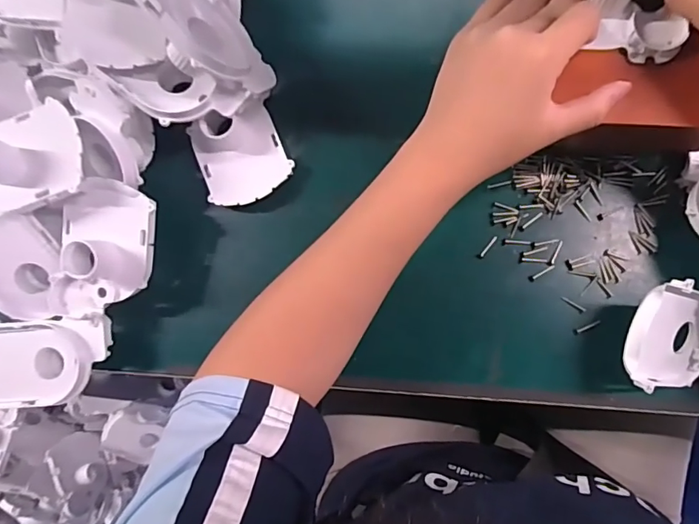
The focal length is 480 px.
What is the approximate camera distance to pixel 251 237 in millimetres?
398

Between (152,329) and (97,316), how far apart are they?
1.59 inches

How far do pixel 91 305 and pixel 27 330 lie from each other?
0.053 metres

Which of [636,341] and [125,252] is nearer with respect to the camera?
[636,341]

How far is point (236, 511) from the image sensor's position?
24.8 centimetres

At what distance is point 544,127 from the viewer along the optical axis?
272mm

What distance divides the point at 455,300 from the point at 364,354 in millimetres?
80

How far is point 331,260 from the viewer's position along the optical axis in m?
0.314

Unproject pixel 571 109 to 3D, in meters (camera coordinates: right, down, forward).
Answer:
(0.127, -0.086, 0.272)

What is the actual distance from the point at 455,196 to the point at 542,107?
68 mm

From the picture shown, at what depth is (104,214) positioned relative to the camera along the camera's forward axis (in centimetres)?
38.1

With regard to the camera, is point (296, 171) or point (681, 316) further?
point (296, 171)

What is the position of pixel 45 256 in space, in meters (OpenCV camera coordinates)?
(-0.225, -0.001, 0.397)

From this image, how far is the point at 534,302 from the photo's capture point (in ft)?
1.140

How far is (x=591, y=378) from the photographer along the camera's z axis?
1.091ft

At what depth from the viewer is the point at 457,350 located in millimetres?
354

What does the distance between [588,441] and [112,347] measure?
0.439 m

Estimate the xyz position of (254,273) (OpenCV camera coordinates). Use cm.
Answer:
(-7.4, 1.1, 40.3)

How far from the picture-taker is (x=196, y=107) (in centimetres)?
36.6

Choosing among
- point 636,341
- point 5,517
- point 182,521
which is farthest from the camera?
point 5,517

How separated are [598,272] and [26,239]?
1.379 ft

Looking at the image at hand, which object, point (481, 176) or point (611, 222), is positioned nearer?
point (481, 176)

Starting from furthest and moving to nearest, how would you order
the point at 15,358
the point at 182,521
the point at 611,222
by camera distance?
the point at 15,358, the point at 611,222, the point at 182,521
